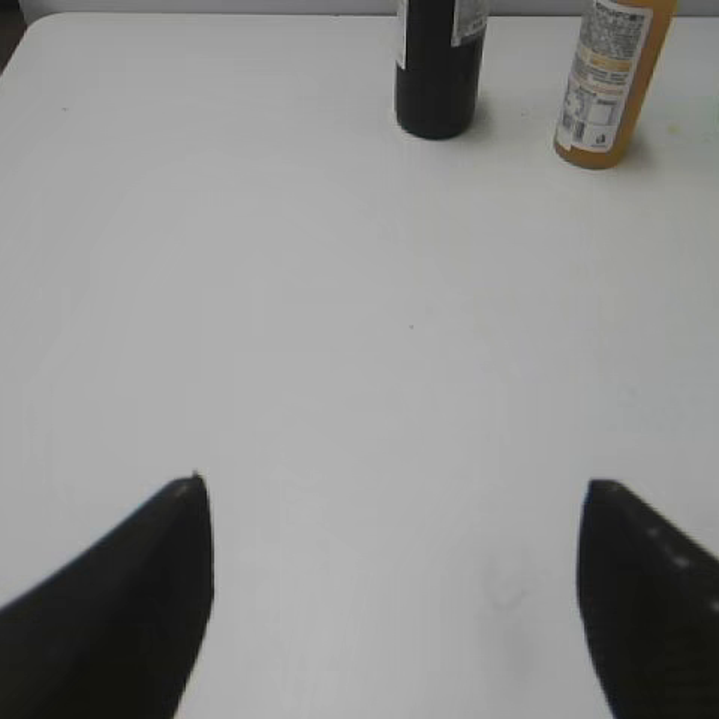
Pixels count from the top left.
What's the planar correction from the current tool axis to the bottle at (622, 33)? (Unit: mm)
141 mm right and 88 mm up
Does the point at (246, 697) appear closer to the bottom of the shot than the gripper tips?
yes
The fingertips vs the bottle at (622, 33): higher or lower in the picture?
lower
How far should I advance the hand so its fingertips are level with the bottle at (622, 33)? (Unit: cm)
38.5 cm
